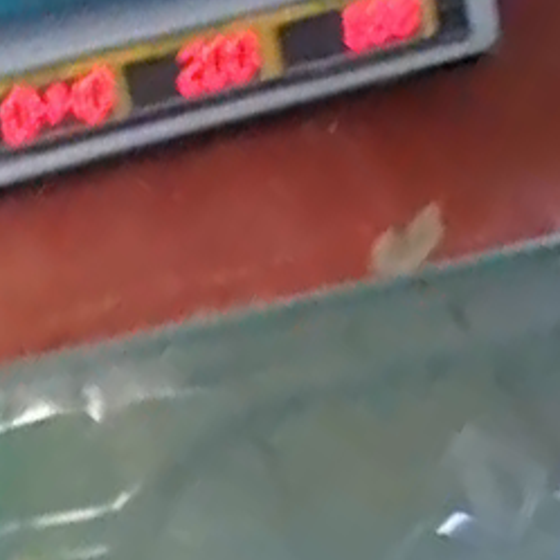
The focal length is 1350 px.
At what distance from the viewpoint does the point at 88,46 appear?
0.618m

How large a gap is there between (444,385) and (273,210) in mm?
243

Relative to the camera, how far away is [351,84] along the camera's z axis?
2.228 feet

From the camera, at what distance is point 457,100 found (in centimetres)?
69.7

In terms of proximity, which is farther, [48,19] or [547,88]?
[547,88]

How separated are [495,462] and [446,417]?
0.82 inches

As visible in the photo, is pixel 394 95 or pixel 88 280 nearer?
pixel 88 280

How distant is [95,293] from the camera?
606 millimetres

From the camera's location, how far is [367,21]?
0.656 meters

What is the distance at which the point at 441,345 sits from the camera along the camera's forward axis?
1.441ft

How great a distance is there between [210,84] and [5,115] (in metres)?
0.097

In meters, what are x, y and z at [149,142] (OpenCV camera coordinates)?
(-0.063, -0.066, 0.650)

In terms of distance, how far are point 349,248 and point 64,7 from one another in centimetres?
17.1

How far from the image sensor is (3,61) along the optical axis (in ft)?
2.019

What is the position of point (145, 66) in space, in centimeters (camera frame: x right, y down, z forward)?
(-6.5, -10.2, 64.4)

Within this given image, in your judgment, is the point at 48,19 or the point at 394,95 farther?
the point at 394,95

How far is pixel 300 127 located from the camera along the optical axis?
683mm

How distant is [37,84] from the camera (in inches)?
24.46

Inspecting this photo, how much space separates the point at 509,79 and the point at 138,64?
0.651 ft

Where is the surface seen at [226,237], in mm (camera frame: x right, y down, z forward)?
(-25, -20, 640)

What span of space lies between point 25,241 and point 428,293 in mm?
248
